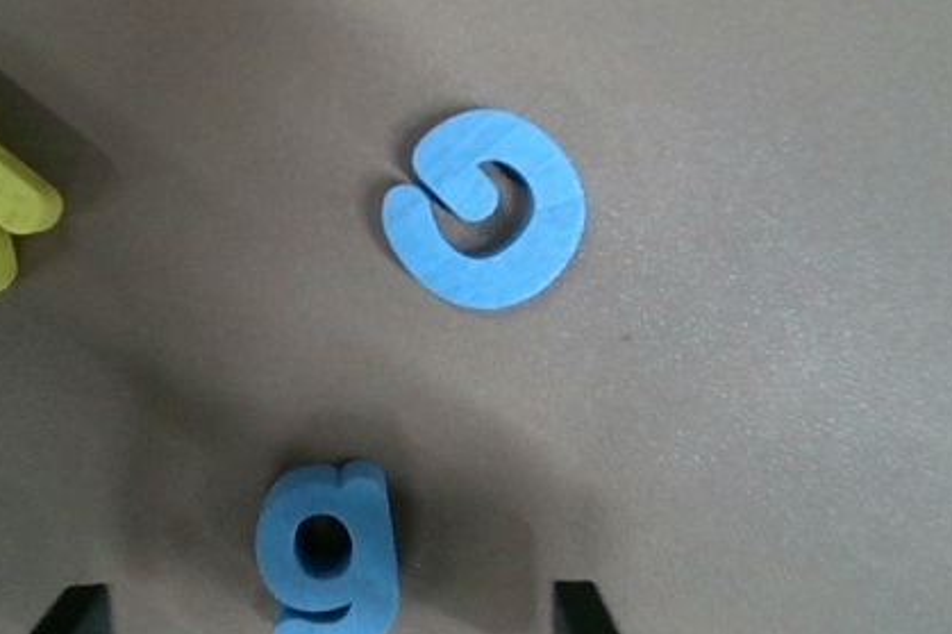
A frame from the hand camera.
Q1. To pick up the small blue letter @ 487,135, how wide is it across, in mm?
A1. 30 mm

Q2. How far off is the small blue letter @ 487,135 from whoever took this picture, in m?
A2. 0.141 m

